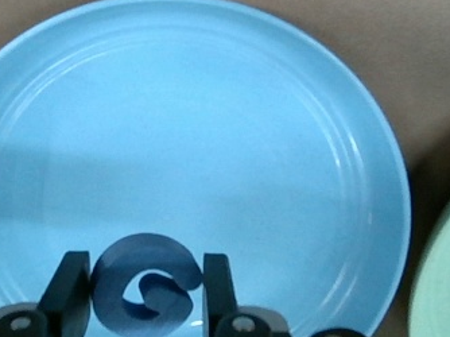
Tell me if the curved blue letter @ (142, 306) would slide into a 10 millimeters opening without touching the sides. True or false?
False
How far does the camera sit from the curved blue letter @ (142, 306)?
Looks like 6.1 inches.
